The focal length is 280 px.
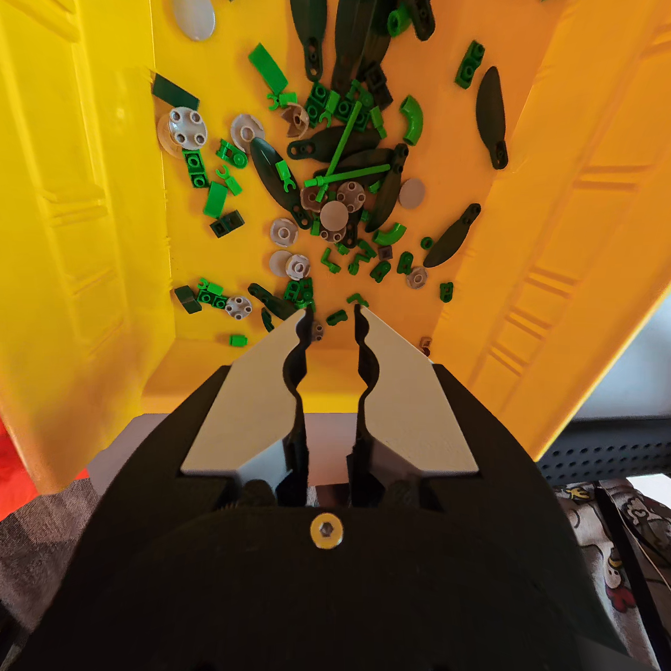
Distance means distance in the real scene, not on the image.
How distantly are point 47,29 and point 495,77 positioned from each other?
7.02 inches

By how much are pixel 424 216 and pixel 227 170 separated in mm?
115

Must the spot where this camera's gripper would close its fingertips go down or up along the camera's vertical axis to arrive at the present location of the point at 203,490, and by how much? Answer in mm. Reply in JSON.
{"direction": "down", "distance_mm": 48}

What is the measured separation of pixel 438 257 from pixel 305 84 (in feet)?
0.39

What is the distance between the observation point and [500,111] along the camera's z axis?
0.15 metres

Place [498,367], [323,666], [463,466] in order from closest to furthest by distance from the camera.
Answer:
[323,666]
[463,466]
[498,367]

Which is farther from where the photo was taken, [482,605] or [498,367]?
[498,367]

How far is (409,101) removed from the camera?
14.0 centimetres

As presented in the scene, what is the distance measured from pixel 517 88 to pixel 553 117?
0.03 meters

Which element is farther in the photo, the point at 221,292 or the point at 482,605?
the point at 221,292

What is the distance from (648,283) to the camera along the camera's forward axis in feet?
0.36

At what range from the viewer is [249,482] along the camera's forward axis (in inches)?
2.41

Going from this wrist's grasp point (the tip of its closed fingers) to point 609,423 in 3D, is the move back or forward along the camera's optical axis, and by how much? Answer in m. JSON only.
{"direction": "forward", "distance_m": 0.189}

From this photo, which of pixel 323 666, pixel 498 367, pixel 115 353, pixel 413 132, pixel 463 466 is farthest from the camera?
pixel 498 367

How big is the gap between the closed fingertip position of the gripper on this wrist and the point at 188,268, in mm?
88

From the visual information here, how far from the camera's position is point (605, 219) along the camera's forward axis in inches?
4.80

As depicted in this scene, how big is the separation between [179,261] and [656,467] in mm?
621

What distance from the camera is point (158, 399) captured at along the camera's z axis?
14.4 cm

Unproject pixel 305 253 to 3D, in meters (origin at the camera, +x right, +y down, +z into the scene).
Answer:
(-0.018, -0.050, 0.171)

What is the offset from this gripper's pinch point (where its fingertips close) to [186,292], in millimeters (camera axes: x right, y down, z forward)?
(-86, -11, 11)

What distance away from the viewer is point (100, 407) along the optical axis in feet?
0.37

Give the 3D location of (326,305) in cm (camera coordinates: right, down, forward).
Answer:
(-0.6, -2.0, 19.1)

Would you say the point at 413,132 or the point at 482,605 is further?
the point at 413,132

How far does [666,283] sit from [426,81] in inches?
5.46

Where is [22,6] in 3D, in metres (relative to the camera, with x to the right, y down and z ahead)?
(-0.072, -0.076, 0.065)

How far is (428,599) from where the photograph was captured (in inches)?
1.67

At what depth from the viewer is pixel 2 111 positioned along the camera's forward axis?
0.210 ft
